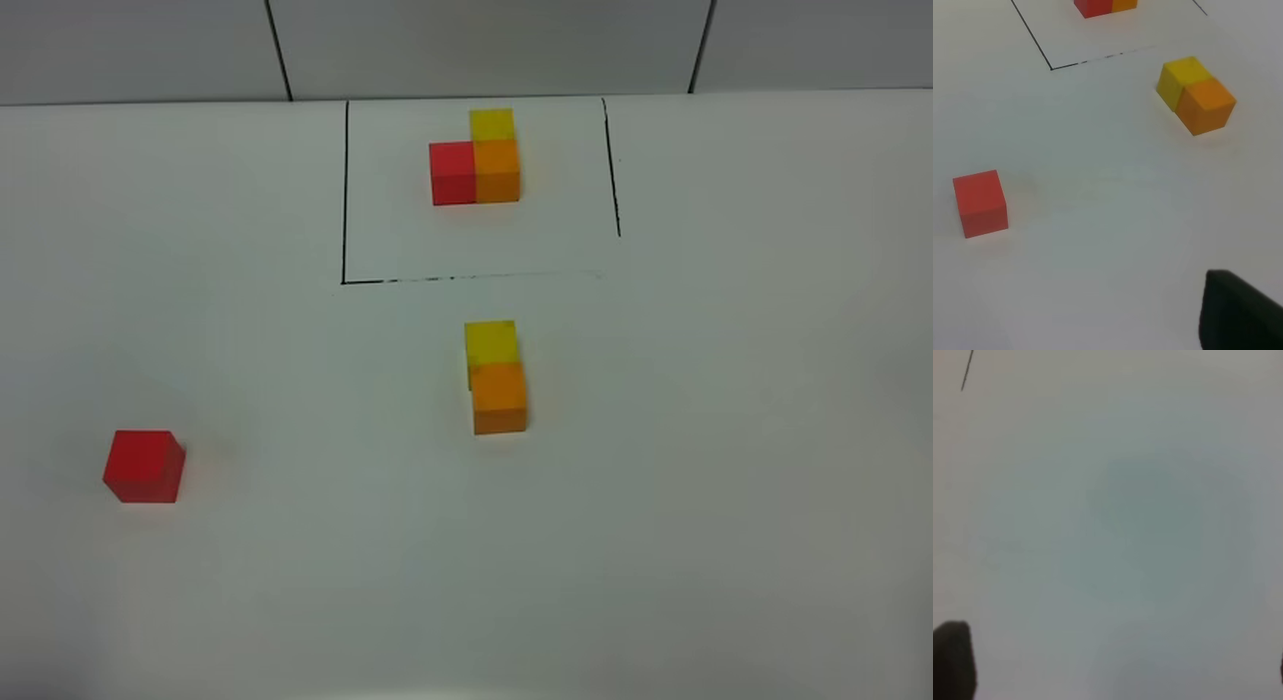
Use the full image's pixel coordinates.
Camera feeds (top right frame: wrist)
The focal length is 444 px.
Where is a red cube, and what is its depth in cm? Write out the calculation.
Position in the image: (981, 204)
Endpoints: (975, 174), (988, 232)
Size in the image = √((988 − 975)² + (232 − 174)²) = 59 px
True size ≈ 5.4 cm
Distance from the camera = focal length × true size ÷ size in the image = 444 × 5.4 ÷ 59 = 40.6 cm
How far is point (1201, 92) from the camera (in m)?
0.467
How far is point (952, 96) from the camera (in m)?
0.512
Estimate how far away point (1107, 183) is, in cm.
44.5
